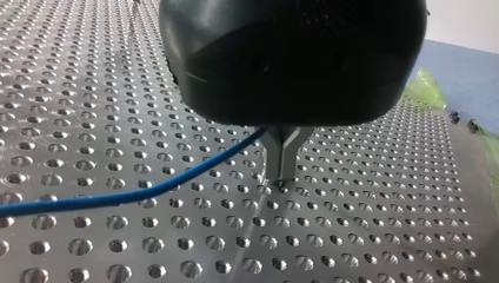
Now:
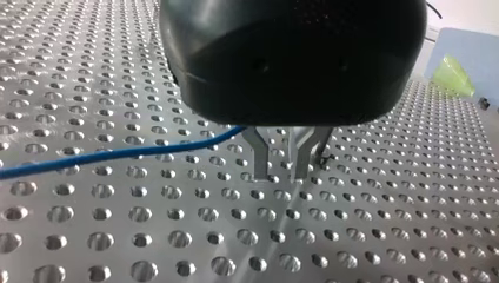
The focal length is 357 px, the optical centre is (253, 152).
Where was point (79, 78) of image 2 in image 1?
[63, 91]
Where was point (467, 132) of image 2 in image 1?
[433, 144]
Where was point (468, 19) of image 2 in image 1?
[444, 34]
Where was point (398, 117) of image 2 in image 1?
[368, 128]
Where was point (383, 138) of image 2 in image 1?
[351, 150]
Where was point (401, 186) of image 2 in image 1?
[363, 196]
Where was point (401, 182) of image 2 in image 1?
[364, 192]
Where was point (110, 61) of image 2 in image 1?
[93, 74]
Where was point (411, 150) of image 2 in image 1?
[376, 161]
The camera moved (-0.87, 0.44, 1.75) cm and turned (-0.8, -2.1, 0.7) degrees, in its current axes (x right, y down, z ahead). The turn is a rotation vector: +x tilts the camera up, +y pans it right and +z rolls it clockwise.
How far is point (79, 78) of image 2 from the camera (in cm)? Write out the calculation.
In image 1: (63, 91)
Lens distortion: small
With the camera's turn undone = (63, 91) rotated by (0.8, 2.1, -0.7) degrees = (78, 89)
Parallax in y = 89 - 78 = 11 px
Pixels from centre = 89 - 152 = -63 px
Depth = (focal length * move down - pixels from centre * move ahead) / parallax = (357 * 0.44 - (-63) * 1.75) / 11 = (157.08 - (-110.25)) / 11 = 267.33 / 11 = 24.3 cm
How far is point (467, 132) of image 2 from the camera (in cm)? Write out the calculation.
In image 1: (433, 144)
Lens distortion: small
With the camera's turn undone = (433, 144) rotated by (0.8, 2.1, -0.7) degrees = (450, 136)
Parallax in x = 450 - 467 = -17 px
Pixels from centre = 450 - 253 = 197 px
Depth = (focal length * move right - pixels from centre * move ahead) / parallax = (357 * (-0.87) - 197 * 1.75) / (-17) = (-310.59 - 344.75) / (-17) = -655.34 / (-17) = 38.5 cm
